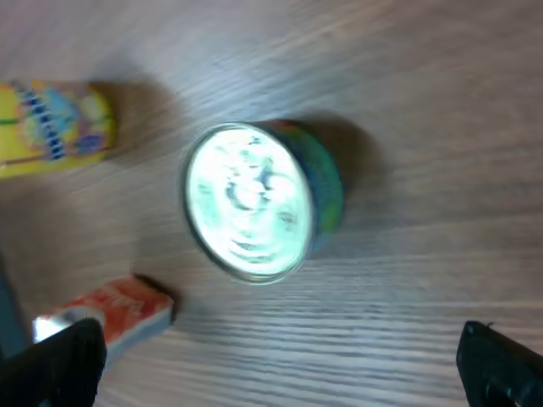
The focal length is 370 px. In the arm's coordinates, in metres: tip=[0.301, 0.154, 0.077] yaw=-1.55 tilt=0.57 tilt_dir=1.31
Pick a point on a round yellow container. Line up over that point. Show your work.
Round yellow container: at (19, 128)
Going straight down, the gripper lands at: (384, 234)
Gap right in the picture: about -0.188 m
Gap up in the picture: about 0.043 m
Picture right, in the arm's axes = (cos(yaw), sin(yaw)) = (cos(-1.55), sin(-1.55)) = (0.021, -1.000)
Picture up, in the arm's axes = (-sin(yaw), cos(yaw)) = (1.000, 0.021)
Move = gap right * picture right + gap up * picture up = -0.188 * (0.021, -1.000) + 0.043 * (1.000, 0.021) = (0.039, 0.189) m
Goal = tip + move = (0.301, 0.154) + (0.039, 0.189) = (0.340, 0.343) m
Distance to move = sqrt(0.039^2 + 0.189^2) = 0.193 m
Already lined up (within 0.02 m)? 0.193 >= 0.02, so no
